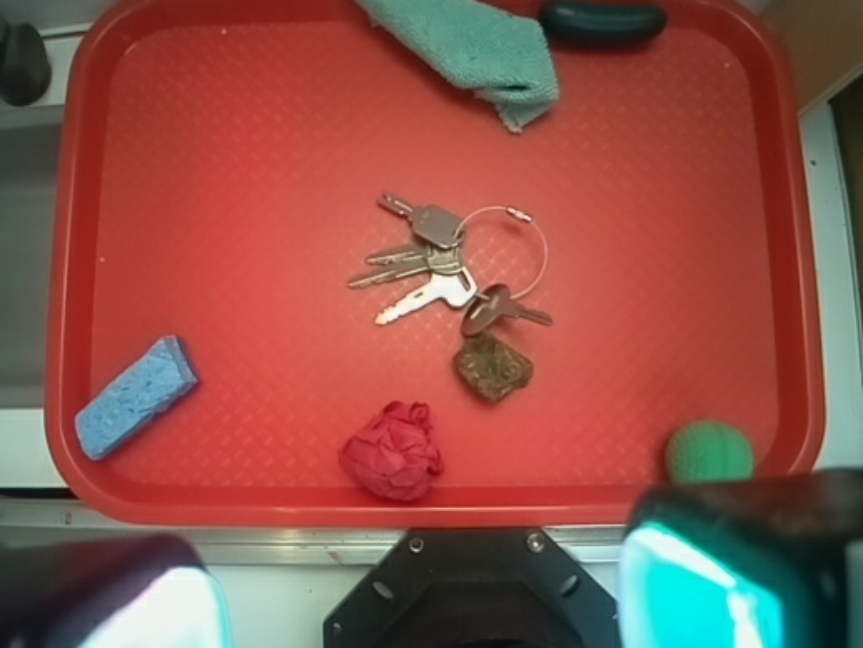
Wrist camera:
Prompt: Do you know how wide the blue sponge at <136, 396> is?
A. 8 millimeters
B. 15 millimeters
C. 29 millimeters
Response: C. 29 millimeters

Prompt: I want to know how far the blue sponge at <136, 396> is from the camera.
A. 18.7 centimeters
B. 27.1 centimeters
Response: B. 27.1 centimeters

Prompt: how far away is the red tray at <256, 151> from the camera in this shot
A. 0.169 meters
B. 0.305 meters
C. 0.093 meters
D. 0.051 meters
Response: B. 0.305 meters

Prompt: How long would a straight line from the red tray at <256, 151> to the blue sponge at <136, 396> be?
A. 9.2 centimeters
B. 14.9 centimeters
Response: B. 14.9 centimeters

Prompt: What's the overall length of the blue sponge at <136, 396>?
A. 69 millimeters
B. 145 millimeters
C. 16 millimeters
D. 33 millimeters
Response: A. 69 millimeters

